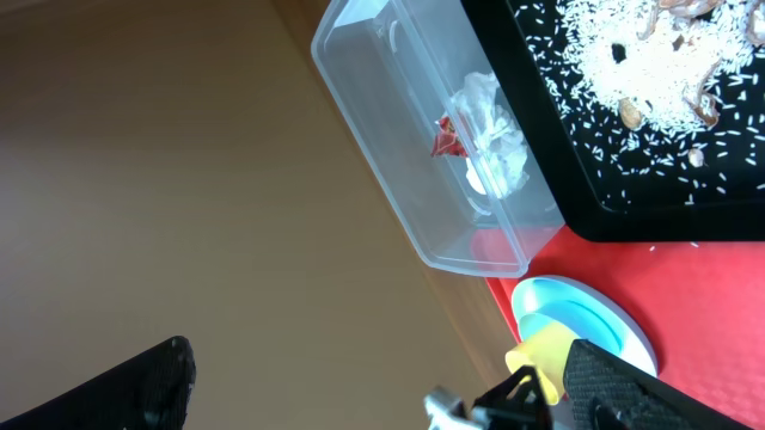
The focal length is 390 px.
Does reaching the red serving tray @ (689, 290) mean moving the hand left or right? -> Right.
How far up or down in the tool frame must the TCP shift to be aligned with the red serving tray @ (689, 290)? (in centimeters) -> 13.7 cm down.
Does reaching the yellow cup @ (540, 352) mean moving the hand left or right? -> Right.
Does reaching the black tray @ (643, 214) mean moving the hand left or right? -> Right.
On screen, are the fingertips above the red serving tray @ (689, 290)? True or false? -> False.
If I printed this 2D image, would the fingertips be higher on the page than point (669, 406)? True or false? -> True.
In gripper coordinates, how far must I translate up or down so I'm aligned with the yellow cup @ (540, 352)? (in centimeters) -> 25.7 cm down.
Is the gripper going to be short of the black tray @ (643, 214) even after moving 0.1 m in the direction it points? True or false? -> True.
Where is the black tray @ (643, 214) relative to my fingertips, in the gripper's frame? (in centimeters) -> 23.3 cm right, 7.1 cm down and 24.0 cm forward.
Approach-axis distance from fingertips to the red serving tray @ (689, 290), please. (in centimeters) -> 21.7 cm.
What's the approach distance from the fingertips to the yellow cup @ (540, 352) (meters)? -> 0.265 m.
